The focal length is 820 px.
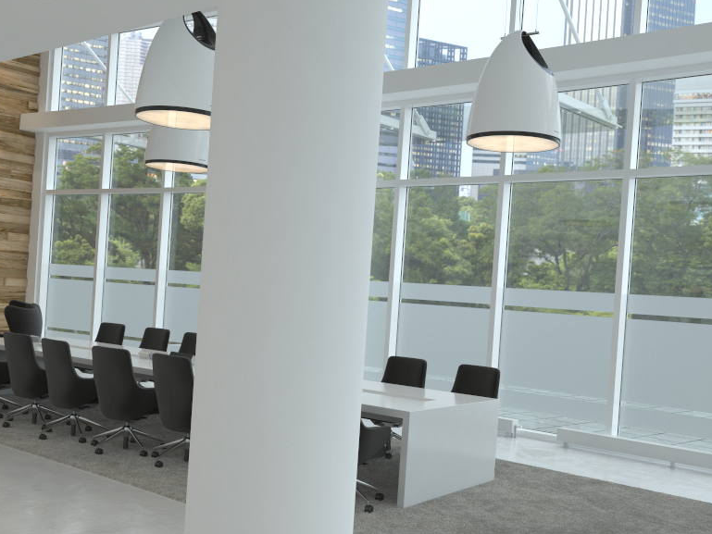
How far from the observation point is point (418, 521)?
575 cm

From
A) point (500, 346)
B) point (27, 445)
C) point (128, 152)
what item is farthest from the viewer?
point (128, 152)

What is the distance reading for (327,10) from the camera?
2933mm

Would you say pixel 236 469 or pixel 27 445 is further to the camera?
pixel 27 445

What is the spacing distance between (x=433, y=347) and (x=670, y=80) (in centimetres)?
434

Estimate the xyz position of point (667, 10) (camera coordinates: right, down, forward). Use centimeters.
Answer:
(347, -286, 936)

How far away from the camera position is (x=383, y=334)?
11485mm

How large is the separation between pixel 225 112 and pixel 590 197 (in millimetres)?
7498

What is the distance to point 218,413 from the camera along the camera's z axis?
9.60ft

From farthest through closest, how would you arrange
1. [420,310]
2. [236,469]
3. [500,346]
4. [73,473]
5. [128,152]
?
[128,152]
[420,310]
[500,346]
[73,473]
[236,469]

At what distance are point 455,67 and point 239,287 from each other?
8116mm

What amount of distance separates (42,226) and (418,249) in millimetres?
8212

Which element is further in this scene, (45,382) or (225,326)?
(45,382)

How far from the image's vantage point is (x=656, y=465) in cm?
864

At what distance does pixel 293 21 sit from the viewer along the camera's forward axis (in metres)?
2.92

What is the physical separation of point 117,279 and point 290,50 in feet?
41.3

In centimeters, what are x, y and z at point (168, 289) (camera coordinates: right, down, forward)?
(-323, 38, 1408)

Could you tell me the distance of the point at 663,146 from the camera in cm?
926

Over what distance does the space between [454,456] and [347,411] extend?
12.8ft

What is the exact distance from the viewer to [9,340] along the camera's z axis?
27.1ft

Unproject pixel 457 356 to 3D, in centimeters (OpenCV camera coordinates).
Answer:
(133, 118, 1074)

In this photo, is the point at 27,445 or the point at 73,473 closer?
the point at 73,473

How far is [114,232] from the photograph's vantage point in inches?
587
